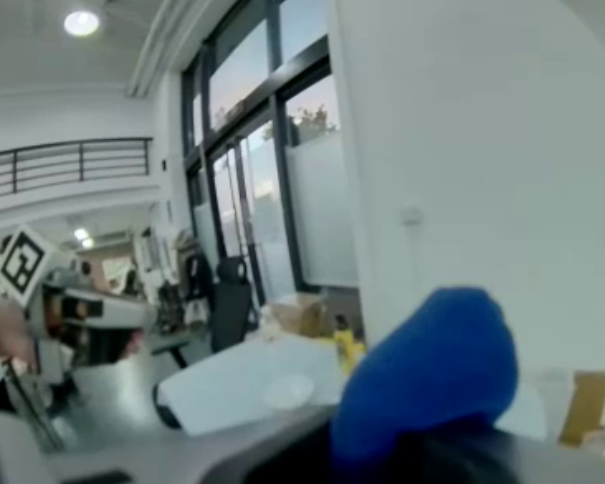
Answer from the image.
<question>Would pixel (476, 298) be farther from the viewpoint than pixel (543, 134)?
A) No
B) Yes</question>
<answer>A) No</answer>
<question>Would the cloth @ (422, 374) be farther from the viewpoint than pixel (230, 225)?
A) Yes
B) No</question>
<answer>B) No</answer>
<question>Would pixel (255, 75) be farther from the viewpoint than pixel (338, 65)?
A) No
B) Yes</question>
<answer>B) Yes</answer>
<question>Where along the depth axis is pixel (397, 184), counting from the camera?
A) 1.2 metres
B) 0.7 metres</question>
<answer>A) 1.2 metres</answer>
<question>Find the distance between pixel (247, 327) and the camera.
A) 1.3 metres
B) 2.8 metres</question>
<answer>A) 1.3 metres</answer>
<question>How long would a straight line from the cloth @ (422, 374) to pixel (255, 75) be?
A) 1.5 metres
B) 3.3 metres</question>
<answer>B) 3.3 metres</answer>
<question>how far away is pixel (543, 134) from pixel (476, 298)
A) 1.2 metres
B) 0.6 metres
C) 0.3 metres
D) 2.2 metres</question>
<answer>A) 1.2 metres</answer>
